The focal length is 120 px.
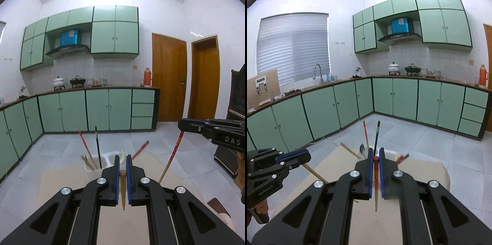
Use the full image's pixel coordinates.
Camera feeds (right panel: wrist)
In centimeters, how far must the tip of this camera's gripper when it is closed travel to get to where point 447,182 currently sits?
43.3

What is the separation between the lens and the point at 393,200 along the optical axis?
1.064 ft

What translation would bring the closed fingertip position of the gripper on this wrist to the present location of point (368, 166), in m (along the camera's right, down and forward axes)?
(-0.009, -0.002, -0.041)

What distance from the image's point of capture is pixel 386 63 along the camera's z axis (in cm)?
233.0

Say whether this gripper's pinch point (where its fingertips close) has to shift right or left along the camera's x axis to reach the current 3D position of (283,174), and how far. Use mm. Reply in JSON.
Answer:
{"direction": "left", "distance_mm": 121}

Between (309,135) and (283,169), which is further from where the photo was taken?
(309,135)

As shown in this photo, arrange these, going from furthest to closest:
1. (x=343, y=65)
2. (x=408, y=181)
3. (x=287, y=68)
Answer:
1. (x=343, y=65)
2. (x=287, y=68)
3. (x=408, y=181)

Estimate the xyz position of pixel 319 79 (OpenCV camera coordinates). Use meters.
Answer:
(-0.930, -0.793, 1.876)

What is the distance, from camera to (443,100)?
137.9cm

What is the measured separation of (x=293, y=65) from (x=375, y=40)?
1.558 metres

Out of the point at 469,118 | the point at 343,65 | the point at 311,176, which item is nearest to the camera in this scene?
the point at 311,176

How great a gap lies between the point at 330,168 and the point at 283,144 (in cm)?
119.3

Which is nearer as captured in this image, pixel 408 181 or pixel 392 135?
pixel 408 181

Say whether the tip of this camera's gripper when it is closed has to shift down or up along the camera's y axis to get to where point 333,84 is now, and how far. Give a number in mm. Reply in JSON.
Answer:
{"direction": "up", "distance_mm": 578}

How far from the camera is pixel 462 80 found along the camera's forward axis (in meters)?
1.403

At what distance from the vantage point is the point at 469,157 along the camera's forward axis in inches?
37.12

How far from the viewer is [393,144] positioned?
1429mm

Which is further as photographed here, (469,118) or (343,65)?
(343,65)

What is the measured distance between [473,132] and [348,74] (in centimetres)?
257.4

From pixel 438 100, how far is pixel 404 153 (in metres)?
0.922

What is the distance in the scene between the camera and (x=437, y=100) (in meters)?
1.452

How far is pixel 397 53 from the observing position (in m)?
2.070

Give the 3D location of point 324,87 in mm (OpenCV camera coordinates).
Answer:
(-630, -486, 1460)

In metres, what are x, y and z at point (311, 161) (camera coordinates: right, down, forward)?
(-0.715, 0.475, 1.220)

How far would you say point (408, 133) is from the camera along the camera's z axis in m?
1.611

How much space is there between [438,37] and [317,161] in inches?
91.77

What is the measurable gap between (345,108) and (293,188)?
54.02 inches
